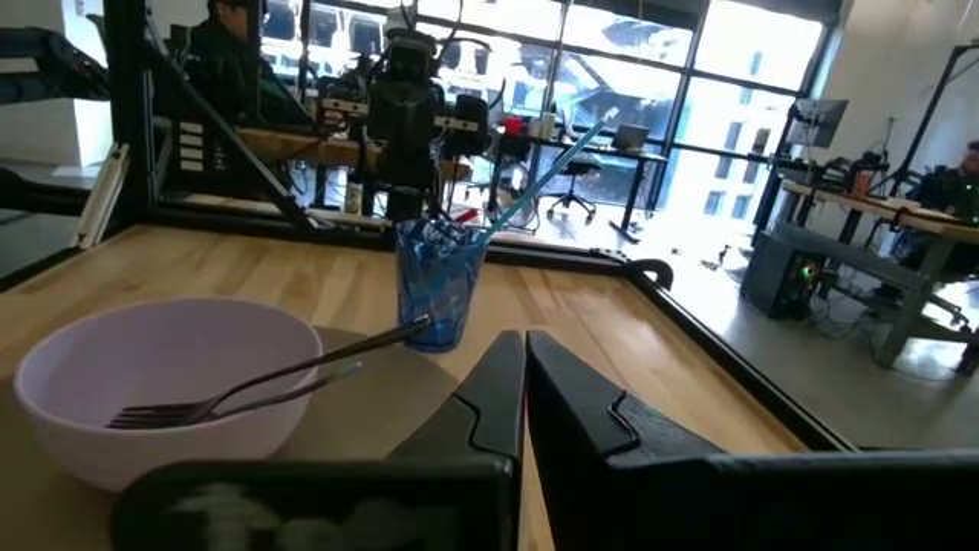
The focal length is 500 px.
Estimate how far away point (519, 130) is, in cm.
396.7
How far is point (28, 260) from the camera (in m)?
0.520
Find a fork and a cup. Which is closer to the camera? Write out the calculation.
Fork: at (161, 415), depth ~ 28.6 cm
Cup: at (439, 253), depth ~ 43.8 cm
Comparison: 28.6 < 43.8
Closer to the camera: fork
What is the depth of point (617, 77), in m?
4.469
